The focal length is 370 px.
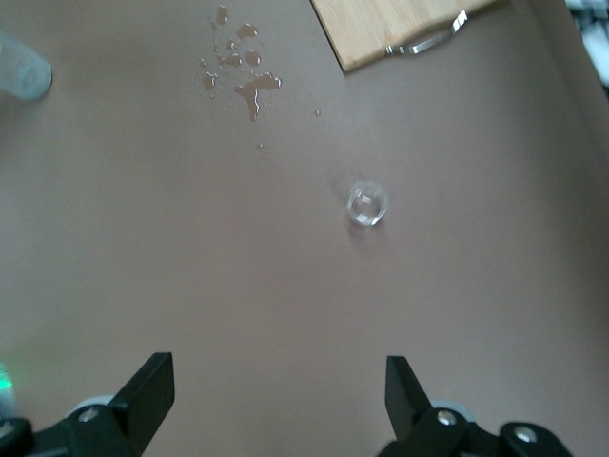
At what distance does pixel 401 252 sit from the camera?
486 mm

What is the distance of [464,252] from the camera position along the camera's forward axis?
1.559ft

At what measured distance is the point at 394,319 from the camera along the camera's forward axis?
482mm

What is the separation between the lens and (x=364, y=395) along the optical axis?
48.0 centimetres

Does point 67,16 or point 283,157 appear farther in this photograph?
point 67,16

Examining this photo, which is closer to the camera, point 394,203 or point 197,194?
point 394,203

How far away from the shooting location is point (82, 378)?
0.53 m

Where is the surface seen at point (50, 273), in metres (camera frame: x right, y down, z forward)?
(-0.387, 0.066, 0.552)

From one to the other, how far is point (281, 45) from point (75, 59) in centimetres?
32.7

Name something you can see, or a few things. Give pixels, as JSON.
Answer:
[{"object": "glass cup", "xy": [366, 204]}]

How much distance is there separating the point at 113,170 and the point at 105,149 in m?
0.04

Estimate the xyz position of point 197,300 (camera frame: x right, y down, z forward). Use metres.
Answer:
(-0.154, 0.099, 0.519)

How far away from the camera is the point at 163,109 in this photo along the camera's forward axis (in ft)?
1.78

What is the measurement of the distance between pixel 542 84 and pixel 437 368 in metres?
0.39

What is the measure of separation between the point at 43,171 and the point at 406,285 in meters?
0.57

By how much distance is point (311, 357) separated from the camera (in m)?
0.49

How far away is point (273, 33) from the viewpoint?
0.53 metres

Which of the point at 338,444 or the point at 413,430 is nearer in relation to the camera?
the point at 413,430
